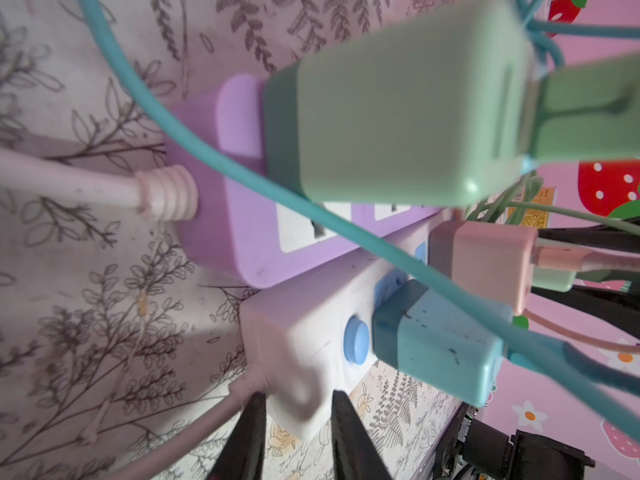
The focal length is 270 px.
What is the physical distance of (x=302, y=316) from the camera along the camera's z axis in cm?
9.0

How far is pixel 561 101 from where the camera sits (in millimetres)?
51

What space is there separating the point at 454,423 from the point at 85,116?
0.53 m

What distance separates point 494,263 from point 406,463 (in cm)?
26.1

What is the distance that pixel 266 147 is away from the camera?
0.07 metres

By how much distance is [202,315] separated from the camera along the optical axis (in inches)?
3.57

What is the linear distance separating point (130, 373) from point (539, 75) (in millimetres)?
119

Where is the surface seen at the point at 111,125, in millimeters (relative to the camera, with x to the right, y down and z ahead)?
(-53, -27, 66)

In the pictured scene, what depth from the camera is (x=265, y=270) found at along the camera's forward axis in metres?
0.07

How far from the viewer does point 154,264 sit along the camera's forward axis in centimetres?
7.7

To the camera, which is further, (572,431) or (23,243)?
(572,431)

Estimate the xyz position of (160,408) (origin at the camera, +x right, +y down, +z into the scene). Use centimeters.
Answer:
(-5.3, 5.2, 8.3)

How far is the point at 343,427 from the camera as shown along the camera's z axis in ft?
0.24

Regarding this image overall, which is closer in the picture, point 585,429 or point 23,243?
point 23,243

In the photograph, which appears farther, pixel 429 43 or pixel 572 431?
pixel 572 431

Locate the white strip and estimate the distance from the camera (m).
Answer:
[292, 332], 0.086 m

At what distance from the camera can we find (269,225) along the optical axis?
0.07 metres

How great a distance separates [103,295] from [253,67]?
83 millimetres
